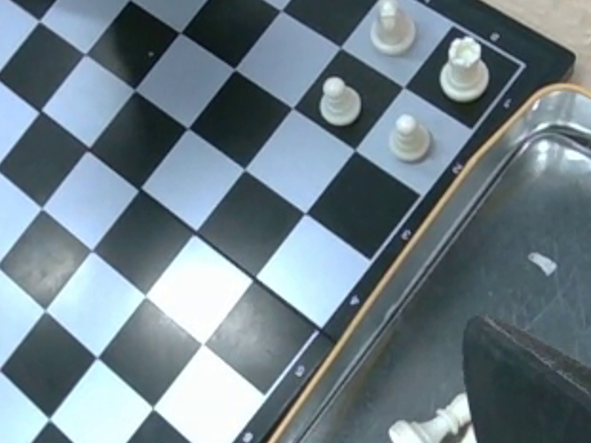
The z-distance from the camera to the point at 590,185 is 32cm.
The segment joining the point at 375,6 and the point at 341,385 has a length of 15cm.
The distance between the lens and the point at 572,137 is 32cm.
The depth at the point at 341,385 is 32cm.
The range from the camera to the point at 432,383 is 31cm.
